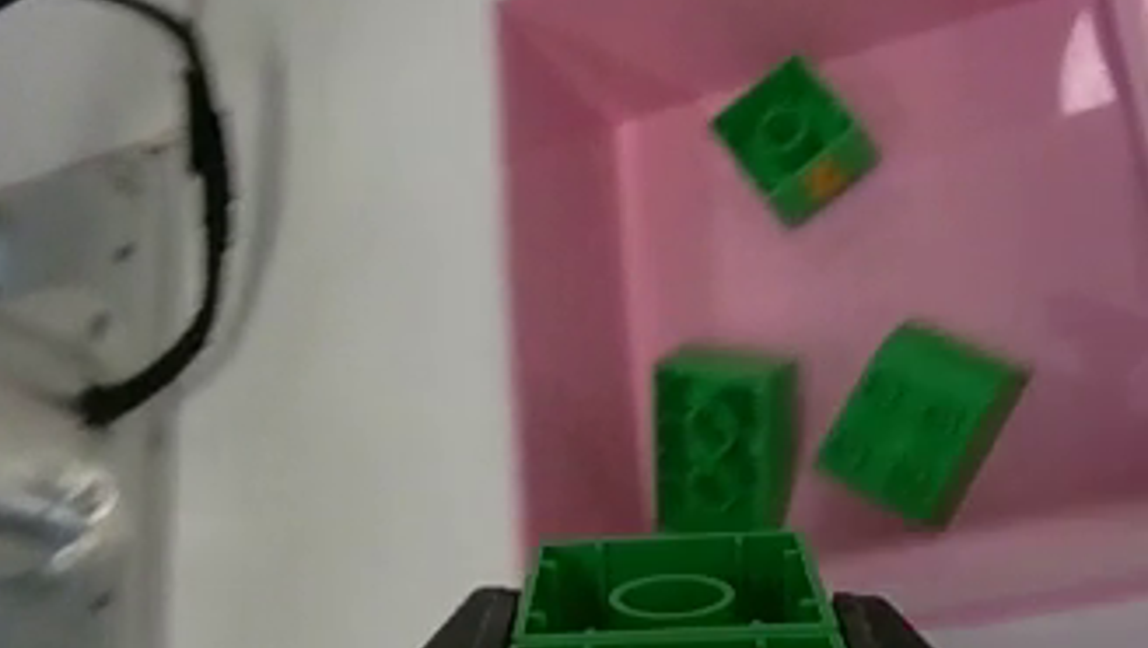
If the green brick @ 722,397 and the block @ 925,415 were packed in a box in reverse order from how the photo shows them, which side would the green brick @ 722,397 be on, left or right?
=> Right
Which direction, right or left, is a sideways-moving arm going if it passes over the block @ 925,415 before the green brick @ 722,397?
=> Left
